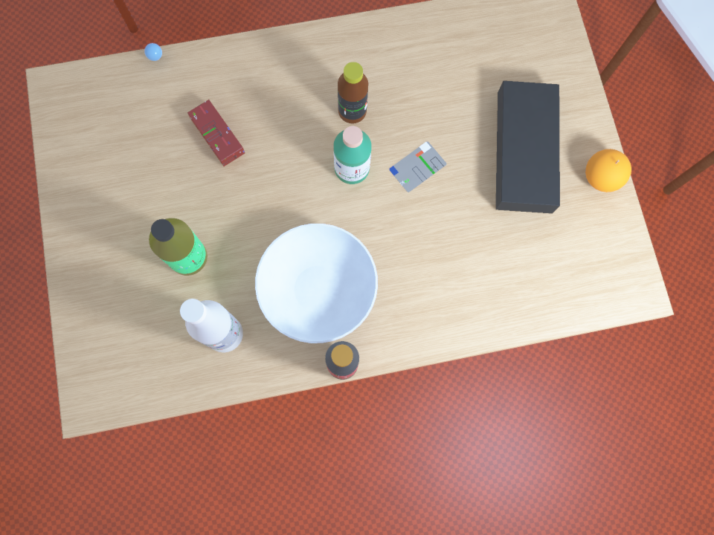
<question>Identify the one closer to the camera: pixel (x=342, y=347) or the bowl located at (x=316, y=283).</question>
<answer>Pixel (x=342, y=347)</answer>
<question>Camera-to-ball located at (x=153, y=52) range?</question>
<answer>45.2in</answer>
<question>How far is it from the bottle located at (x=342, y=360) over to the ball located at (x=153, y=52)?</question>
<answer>25.3in</answer>
